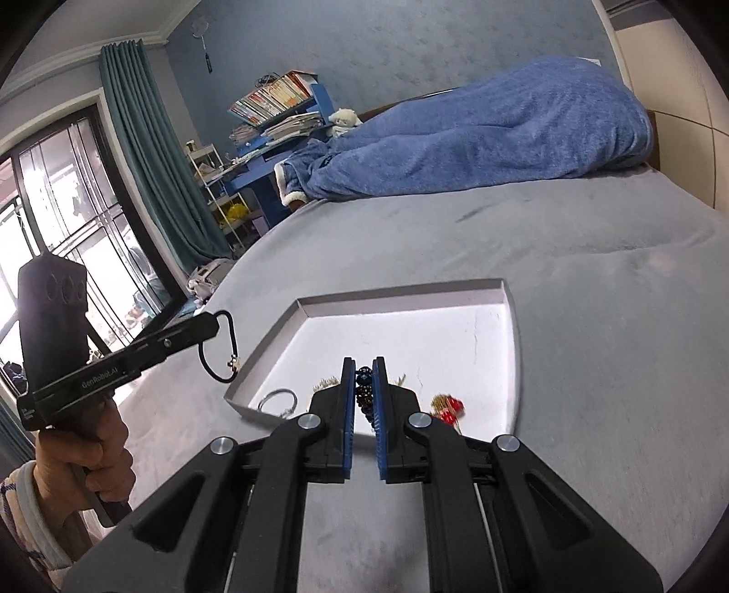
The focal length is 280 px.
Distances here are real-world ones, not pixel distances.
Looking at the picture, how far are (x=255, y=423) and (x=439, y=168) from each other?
84.4 cm

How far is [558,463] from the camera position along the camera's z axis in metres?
0.140

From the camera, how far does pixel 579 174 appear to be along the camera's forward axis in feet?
1.769

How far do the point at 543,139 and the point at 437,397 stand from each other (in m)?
0.807

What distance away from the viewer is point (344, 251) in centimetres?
60.7

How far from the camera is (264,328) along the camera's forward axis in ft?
1.488

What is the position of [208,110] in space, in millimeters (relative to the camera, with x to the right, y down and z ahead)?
(-1264, -1563, 1672)

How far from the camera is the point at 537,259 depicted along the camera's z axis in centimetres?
34.4

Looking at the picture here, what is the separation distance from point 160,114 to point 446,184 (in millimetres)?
2178

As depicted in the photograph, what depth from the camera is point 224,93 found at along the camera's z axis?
1.557 metres

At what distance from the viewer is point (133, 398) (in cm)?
40.3

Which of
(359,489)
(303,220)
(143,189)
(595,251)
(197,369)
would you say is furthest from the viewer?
(143,189)

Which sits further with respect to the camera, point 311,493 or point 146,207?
point 146,207

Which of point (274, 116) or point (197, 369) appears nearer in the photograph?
point (197, 369)

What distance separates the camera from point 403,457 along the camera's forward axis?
2.66 inches

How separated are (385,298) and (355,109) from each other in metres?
1.617

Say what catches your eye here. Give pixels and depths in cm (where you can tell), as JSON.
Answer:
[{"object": "silver ring", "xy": [278, 399]}, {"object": "shallow white tray", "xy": [401, 292], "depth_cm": 34.2}, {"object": "blue beaded bracelet", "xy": [363, 388]}, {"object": "window", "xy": [67, 201]}]

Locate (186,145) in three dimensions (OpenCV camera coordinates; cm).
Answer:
(-140.5, -123.3, 167.6)
